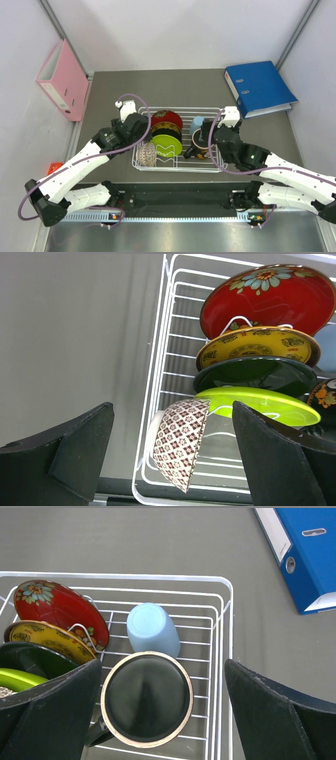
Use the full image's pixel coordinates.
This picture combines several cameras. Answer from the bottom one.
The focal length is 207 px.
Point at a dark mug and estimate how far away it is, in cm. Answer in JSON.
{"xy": [146, 699], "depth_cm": 21.2}
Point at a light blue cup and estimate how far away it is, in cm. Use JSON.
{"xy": [152, 630], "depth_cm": 24.8}
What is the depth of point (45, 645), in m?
0.300
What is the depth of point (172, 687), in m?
0.214
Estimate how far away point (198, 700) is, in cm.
32.7
